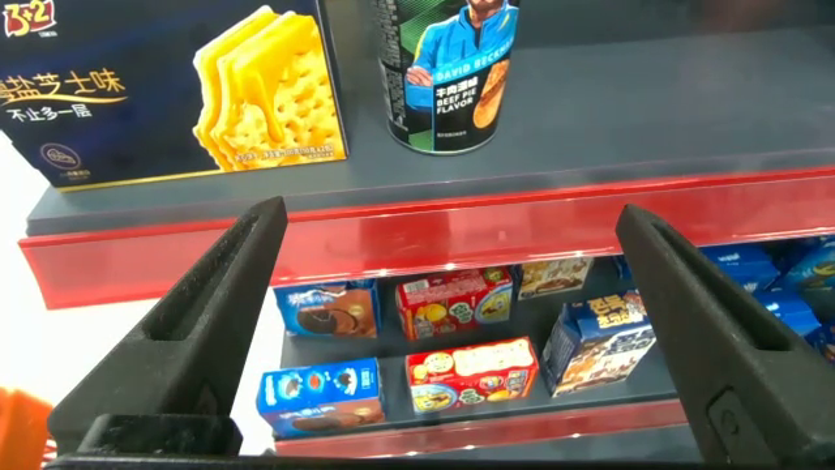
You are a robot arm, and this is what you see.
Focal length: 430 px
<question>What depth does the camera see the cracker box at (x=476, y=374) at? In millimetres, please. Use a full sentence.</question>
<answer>The cracker box at (x=476, y=374) sits 466 mm from the camera.</answer>
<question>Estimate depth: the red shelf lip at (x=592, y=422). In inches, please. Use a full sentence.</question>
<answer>Measured from the camera, the red shelf lip at (x=592, y=422) is 20.7 in away.</answer>
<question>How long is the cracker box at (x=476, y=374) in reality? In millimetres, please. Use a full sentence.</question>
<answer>From one end to the other, the cracker box at (x=476, y=374) is roughly 142 mm.</answer>
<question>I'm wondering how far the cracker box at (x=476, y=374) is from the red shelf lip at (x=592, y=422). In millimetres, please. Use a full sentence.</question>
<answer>The segment joining the red shelf lip at (x=592, y=422) and the cracker box at (x=476, y=374) has a length of 182 mm.</answer>
